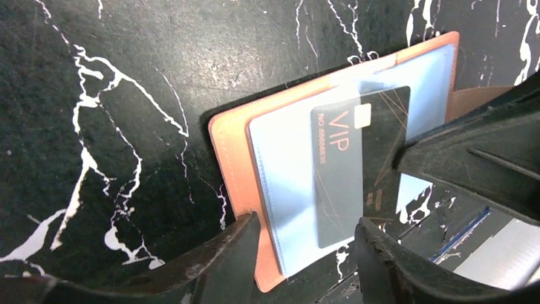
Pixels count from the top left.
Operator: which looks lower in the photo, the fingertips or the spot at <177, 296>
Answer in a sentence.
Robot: The spot at <177, 296> is lower in the photo.
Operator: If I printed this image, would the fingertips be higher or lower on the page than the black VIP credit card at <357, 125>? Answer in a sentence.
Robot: In the image, the fingertips appear lower than the black VIP credit card at <357, 125>.
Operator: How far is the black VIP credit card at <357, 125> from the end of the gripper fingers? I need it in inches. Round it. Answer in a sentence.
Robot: The gap between the jaw tips and the black VIP credit card at <357, 125> is about 2 inches.
